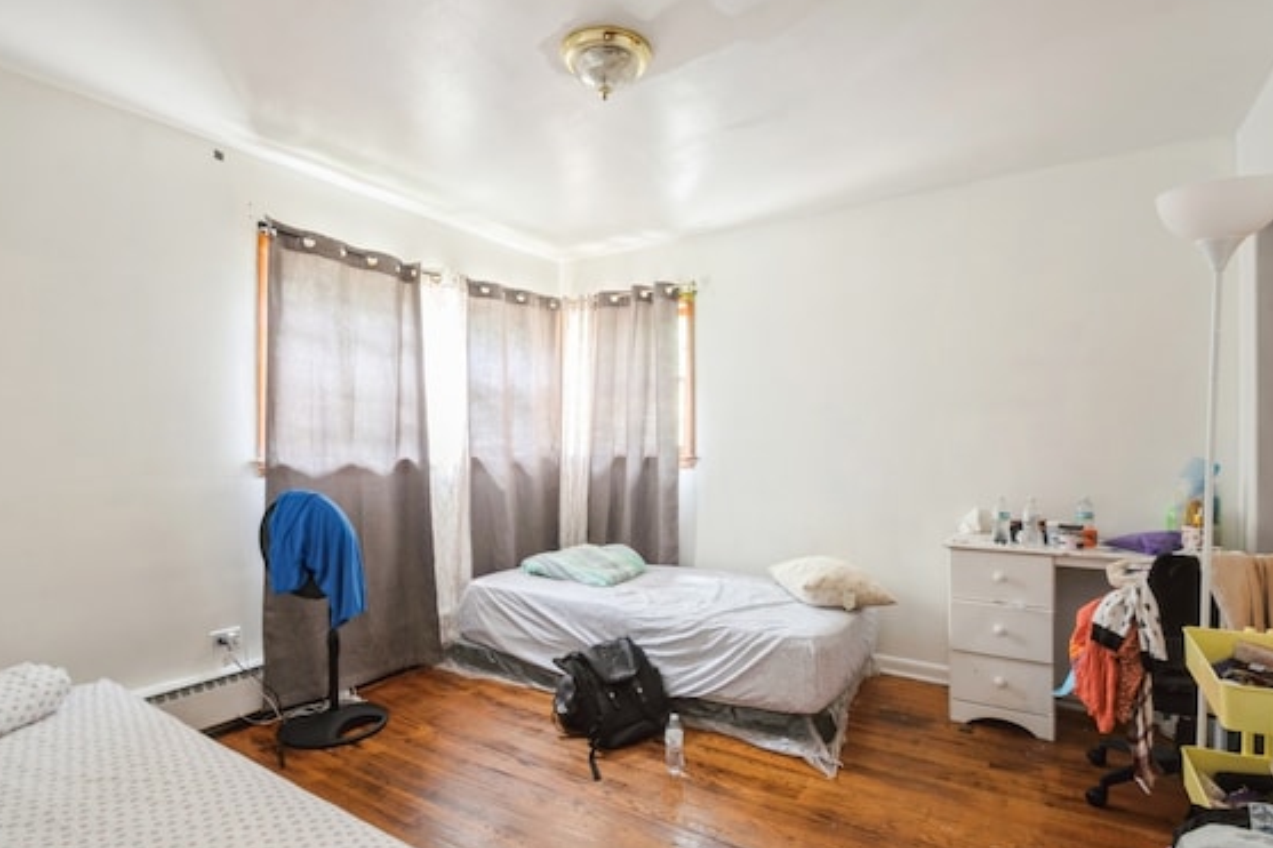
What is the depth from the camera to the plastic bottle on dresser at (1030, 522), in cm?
299.6
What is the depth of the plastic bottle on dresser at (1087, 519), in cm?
299.6
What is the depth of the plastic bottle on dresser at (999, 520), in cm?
302.3
